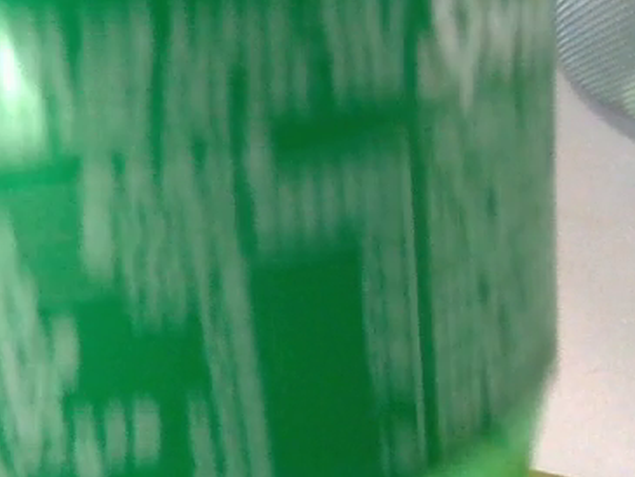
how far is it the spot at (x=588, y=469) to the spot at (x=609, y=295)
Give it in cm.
Roughly 7.8 cm.
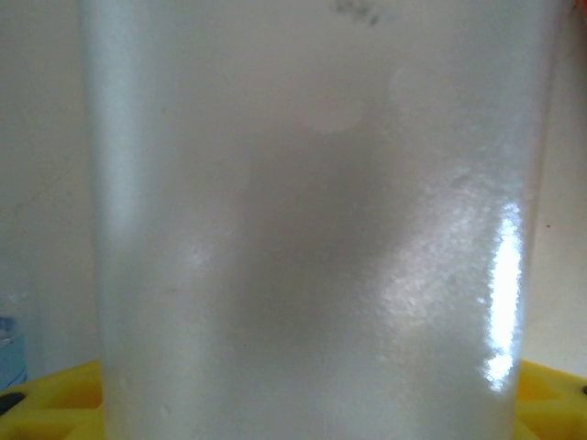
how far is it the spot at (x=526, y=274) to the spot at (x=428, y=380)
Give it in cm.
Roughly 5.7 cm.
